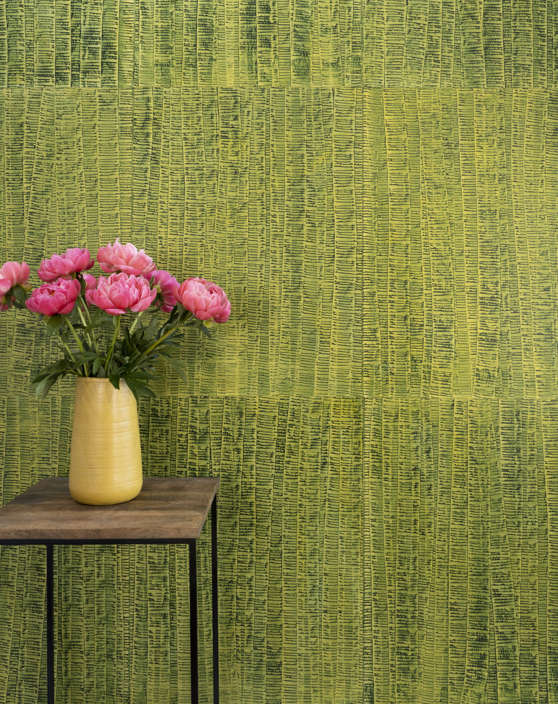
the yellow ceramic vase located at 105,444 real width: 0.13 meters
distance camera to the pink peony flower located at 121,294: 1.29 meters
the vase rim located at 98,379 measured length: 0.10 meters
